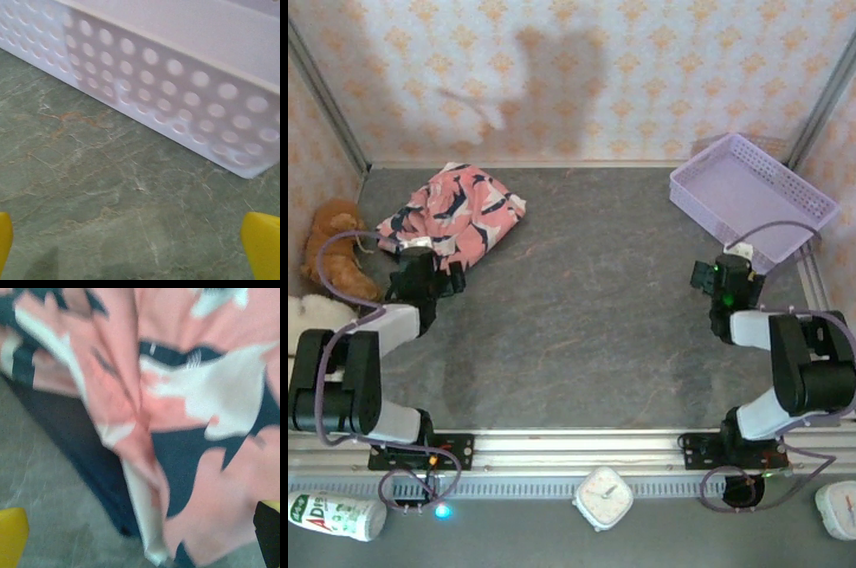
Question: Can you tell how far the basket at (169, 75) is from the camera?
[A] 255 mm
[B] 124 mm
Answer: [B]

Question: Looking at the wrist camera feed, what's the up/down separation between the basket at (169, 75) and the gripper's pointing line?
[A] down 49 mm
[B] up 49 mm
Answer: [B]

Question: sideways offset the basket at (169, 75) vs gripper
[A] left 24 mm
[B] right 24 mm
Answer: [B]

